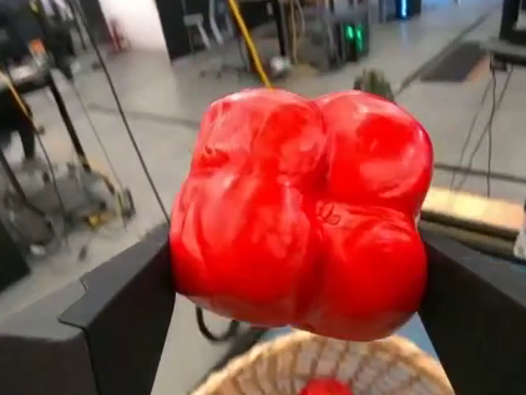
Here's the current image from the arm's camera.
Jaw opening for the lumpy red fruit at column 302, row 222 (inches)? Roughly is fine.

2

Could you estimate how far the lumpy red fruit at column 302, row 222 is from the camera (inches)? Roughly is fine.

3

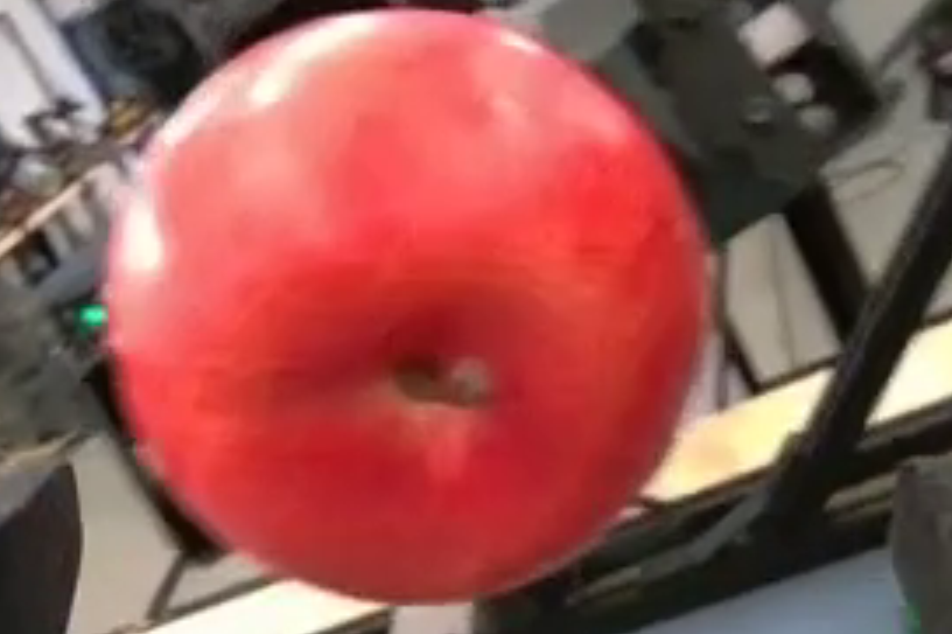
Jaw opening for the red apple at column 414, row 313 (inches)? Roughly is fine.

3

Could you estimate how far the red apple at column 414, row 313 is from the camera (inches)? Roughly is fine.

5

